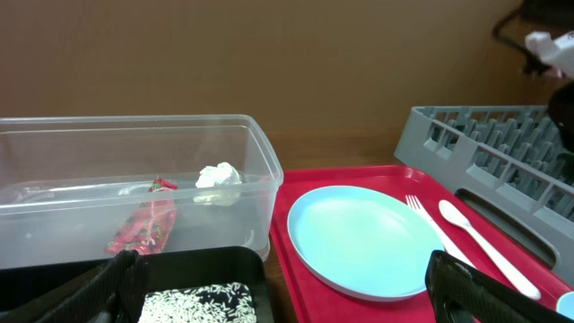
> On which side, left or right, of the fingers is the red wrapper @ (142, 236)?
Left
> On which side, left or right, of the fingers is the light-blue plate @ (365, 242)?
Right
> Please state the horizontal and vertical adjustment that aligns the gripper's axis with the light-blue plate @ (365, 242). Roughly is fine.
9 cm right, then 17 cm down
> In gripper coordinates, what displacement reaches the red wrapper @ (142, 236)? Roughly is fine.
13 cm left, then 10 cm down, then 13 cm forward
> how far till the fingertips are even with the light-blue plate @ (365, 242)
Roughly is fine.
20 cm
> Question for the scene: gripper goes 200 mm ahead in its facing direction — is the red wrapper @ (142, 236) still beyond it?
Nope
